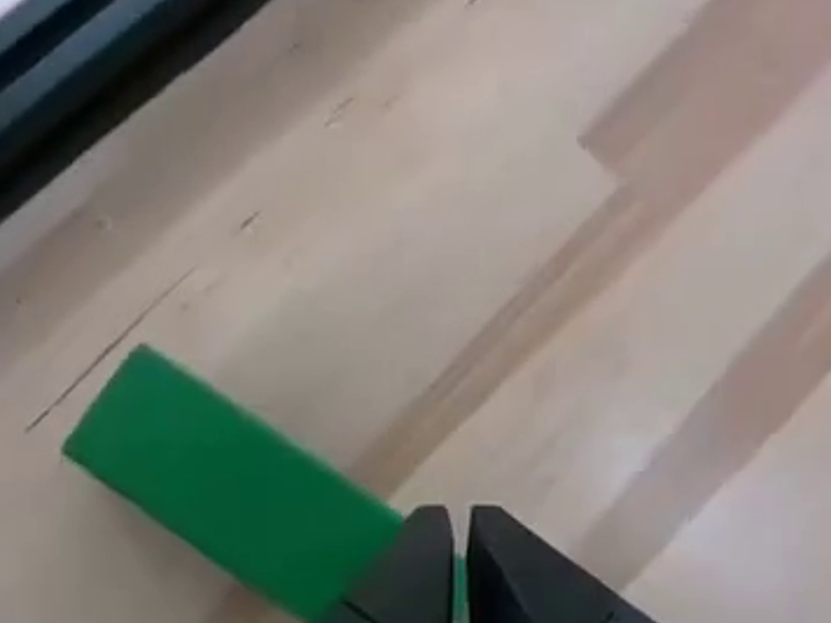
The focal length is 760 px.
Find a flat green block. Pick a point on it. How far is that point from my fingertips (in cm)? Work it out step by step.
Where the fingertips would meet: at (465, 544), depth: about 11.0 cm
Flat green block: at (239, 486), depth: about 12.6 cm
Ahead = object depth - fingertip depth = 12.6 - 11.0 = 1.6 cm
Right of the fingertips: about -3.6 cm
Down from the fingertips: about -0.7 cm
Distance = sqrt(ahead^2 + right^2 + down^2) = sqrt(1.6^2 + (-3.6)^2 + (-0.7)^2) = 4.0 cm
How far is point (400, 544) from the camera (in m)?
0.090
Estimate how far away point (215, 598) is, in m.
0.141
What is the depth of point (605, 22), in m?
0.162
